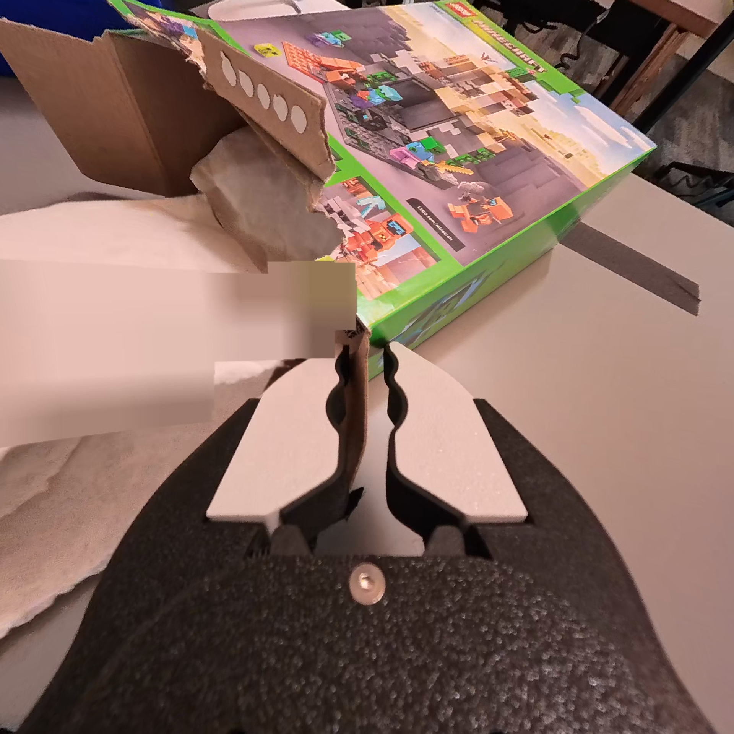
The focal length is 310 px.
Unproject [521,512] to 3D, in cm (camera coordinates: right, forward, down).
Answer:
(3.2, 6.4, 3.0)

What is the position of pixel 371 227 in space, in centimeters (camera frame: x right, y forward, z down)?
(0.2, 12.5, -5.7)

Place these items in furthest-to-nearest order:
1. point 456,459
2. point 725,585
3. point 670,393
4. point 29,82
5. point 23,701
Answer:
point 670,393
point 725,585
point 29,82
point 23,701
point 456,459

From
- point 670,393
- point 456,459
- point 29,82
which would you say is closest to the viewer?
point 456,459

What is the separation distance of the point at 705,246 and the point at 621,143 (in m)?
0.258

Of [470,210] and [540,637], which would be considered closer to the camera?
[540,637]

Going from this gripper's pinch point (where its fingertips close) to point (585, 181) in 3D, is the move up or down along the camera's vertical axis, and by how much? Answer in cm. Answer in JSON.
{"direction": "up", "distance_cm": 9.5}

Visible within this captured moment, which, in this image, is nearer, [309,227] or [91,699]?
[91,699]

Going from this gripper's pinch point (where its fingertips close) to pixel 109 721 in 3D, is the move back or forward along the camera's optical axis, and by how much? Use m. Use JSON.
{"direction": "back", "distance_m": 0.107}

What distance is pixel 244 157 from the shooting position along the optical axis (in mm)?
198

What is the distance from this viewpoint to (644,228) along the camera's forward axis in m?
0.331

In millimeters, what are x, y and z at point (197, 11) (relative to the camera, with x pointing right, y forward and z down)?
(-180, 326, -376)

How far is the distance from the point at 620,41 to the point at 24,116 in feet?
5.171

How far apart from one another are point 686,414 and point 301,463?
31.1 cm

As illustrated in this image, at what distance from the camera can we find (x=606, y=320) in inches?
10.36

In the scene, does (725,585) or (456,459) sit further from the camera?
(725,585)

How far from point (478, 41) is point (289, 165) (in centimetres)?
20.3

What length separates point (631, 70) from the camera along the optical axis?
1.190m

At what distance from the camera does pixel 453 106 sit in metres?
0.175

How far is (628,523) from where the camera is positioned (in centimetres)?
19.5

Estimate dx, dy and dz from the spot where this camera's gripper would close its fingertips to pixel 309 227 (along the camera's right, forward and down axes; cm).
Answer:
(-3.5, 4.4, -7.6)

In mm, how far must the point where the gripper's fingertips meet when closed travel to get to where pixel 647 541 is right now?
217

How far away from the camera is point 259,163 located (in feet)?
0.645

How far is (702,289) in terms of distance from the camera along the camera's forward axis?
30.8 centimetres

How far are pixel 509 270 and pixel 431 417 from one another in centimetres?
16.4

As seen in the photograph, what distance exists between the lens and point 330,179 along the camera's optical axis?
131mm

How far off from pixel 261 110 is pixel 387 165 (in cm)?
5.6
